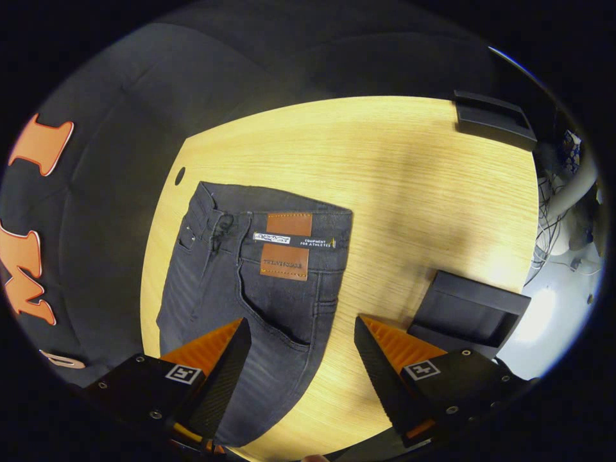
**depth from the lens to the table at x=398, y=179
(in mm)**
151 millimetres.

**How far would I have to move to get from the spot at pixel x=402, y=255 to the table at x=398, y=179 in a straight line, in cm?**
6.8 centimetres.

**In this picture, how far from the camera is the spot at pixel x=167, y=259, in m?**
0.388 metres.

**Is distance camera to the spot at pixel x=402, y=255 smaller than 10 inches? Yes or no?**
Yes.

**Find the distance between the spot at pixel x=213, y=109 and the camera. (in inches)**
20.2 inches.

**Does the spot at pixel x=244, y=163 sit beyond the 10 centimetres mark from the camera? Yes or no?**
Yes.

